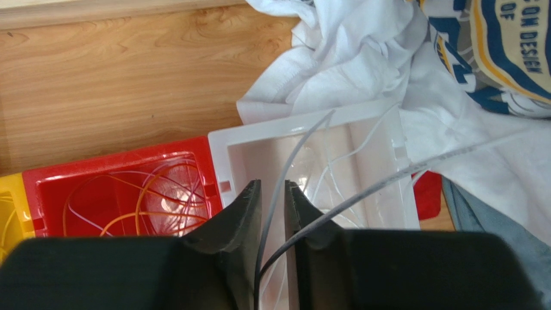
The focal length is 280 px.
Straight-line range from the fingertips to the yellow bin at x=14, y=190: 16.8 centimeters.
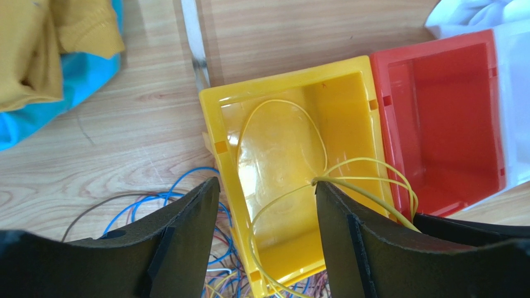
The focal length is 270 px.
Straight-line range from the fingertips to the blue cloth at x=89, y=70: 16.4 centimeters.
